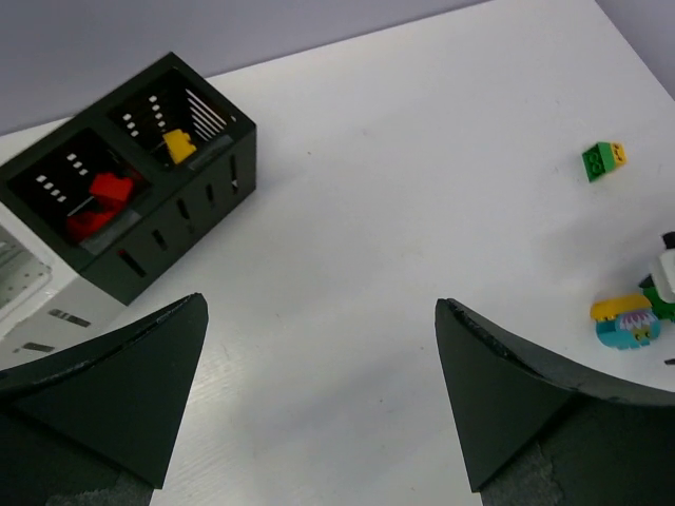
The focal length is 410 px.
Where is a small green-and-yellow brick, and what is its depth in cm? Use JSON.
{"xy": [602, 160], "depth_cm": 55.9}
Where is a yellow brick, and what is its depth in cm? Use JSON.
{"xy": [177, 144], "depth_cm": 42.3}
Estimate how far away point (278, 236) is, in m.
0.473
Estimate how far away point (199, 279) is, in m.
0.442
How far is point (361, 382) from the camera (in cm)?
44.0
